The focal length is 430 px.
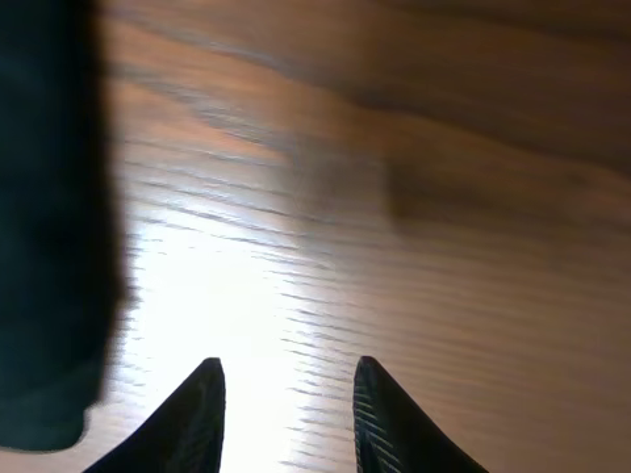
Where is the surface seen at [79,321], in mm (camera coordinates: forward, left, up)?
(141, 81, -29)

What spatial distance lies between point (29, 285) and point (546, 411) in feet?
0.588

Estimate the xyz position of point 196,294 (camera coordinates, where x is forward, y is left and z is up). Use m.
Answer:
(0.138, 0.039, -0.019)

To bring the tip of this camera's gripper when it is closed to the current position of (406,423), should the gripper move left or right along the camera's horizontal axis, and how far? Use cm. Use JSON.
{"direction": "right", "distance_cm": 2.0}

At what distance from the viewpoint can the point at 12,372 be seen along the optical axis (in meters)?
0.146

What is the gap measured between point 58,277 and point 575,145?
16.3 centimetres

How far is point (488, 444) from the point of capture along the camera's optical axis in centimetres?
15.3

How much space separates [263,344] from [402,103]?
3.45 inches

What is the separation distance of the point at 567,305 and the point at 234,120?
116 millimetres

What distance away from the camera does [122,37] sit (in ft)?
0.377

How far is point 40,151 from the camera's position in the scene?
0.124 m

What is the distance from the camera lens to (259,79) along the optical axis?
4.65 inches

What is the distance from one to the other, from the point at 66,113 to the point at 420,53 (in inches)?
4.03

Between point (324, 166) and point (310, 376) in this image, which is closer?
point (324, 166)

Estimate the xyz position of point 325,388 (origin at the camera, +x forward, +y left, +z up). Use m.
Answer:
(0.147, -0.003, -0.052)

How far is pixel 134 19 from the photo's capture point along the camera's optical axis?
0.114 meters

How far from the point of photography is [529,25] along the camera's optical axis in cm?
11.3

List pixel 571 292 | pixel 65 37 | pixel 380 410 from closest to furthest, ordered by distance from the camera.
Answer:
pixel 380 410 < pixel 65 37 < pixel 571 292

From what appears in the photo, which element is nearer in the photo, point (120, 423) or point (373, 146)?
point (373, 146)

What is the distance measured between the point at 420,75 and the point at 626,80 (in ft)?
0.177

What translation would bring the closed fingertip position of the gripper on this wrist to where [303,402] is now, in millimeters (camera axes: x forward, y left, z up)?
(55, -2, -24)

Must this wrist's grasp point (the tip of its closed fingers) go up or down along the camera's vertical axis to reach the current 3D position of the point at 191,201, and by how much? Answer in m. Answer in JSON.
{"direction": "up", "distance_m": 0.045}

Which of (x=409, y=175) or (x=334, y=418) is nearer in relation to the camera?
(x=409, y=175)

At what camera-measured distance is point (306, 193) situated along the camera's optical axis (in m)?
0.127

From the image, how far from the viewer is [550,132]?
0.397 feet

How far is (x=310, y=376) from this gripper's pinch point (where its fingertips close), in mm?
54

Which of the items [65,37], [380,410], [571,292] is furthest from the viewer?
[571,292]
